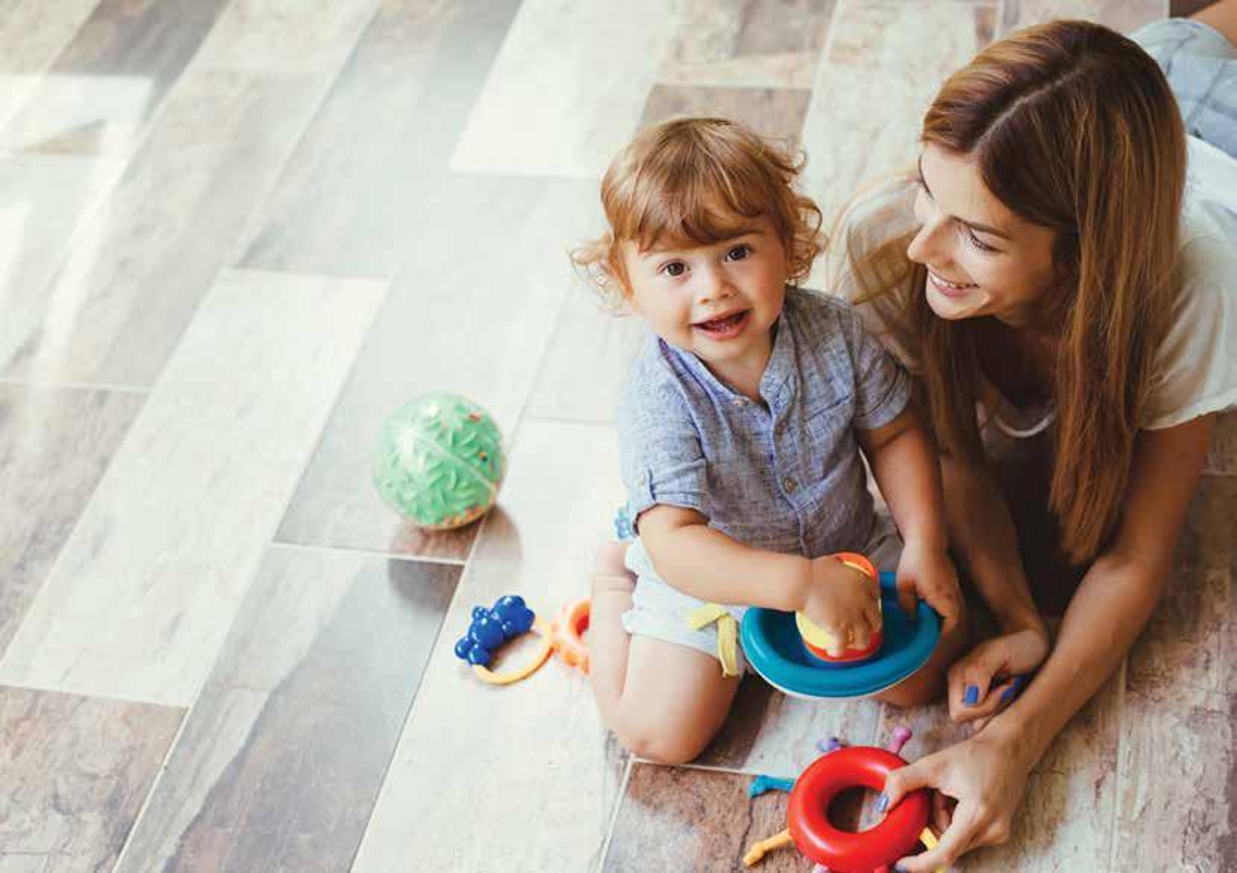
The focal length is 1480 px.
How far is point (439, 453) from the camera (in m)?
1.620
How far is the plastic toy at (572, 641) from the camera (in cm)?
156.9
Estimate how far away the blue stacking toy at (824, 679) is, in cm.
134.3
